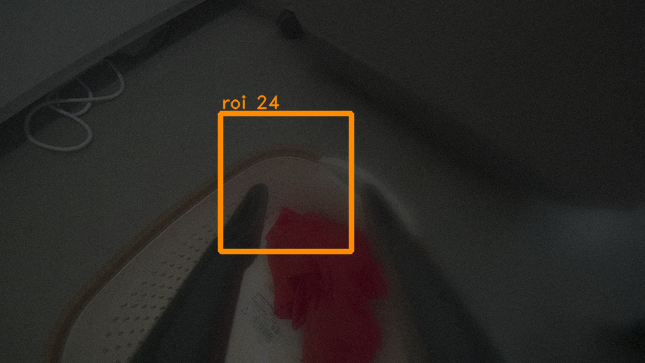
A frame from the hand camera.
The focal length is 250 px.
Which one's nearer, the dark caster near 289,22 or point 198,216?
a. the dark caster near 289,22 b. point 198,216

b

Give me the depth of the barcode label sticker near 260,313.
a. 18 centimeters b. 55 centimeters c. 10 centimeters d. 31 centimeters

d

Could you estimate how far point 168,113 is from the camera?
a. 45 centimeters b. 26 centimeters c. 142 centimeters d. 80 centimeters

a

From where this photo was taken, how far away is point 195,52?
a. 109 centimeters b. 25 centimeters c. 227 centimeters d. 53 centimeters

d

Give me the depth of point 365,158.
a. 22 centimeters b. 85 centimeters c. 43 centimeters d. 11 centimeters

c

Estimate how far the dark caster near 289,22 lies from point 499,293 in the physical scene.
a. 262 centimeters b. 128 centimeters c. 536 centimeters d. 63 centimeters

d

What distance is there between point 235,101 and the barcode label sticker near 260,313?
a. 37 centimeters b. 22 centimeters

a

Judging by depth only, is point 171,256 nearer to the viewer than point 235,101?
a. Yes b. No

a

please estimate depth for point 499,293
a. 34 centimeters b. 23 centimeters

a

